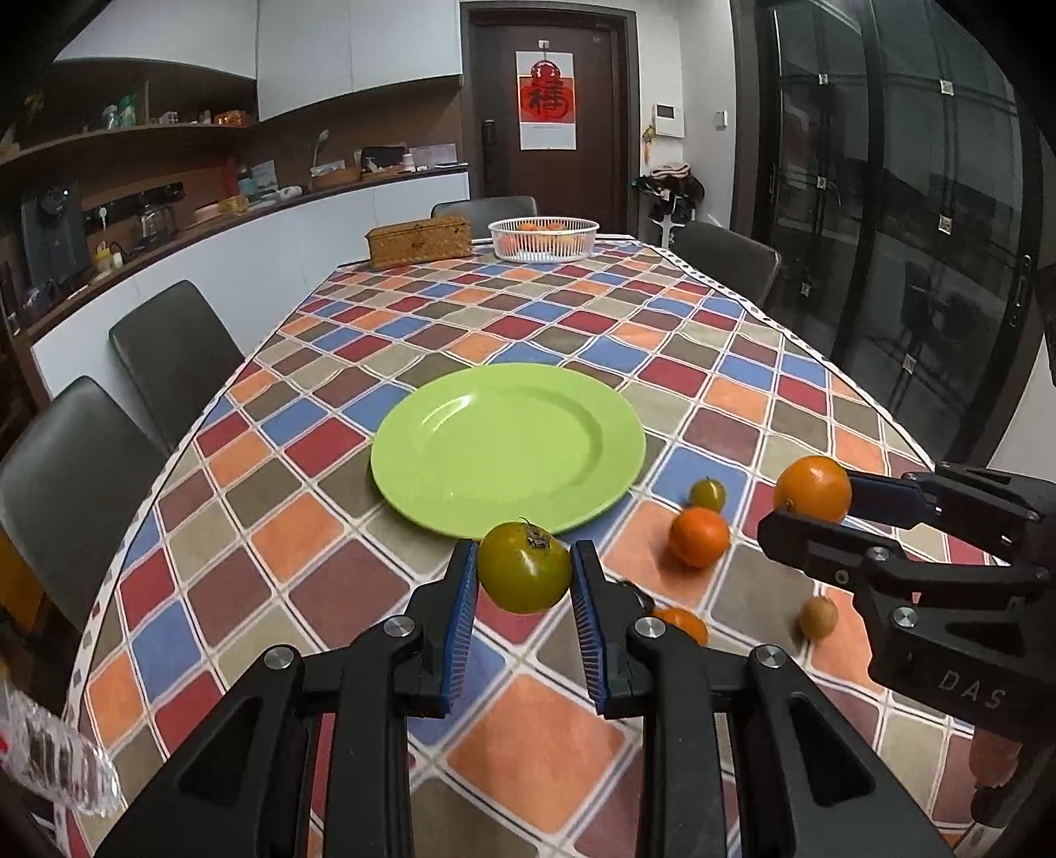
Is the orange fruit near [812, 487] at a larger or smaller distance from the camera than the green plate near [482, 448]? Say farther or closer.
closer
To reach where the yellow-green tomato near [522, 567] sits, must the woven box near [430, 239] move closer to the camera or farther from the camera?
closer
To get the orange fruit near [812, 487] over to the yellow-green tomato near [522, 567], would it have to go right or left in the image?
left
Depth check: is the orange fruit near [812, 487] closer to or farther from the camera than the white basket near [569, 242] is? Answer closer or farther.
closer
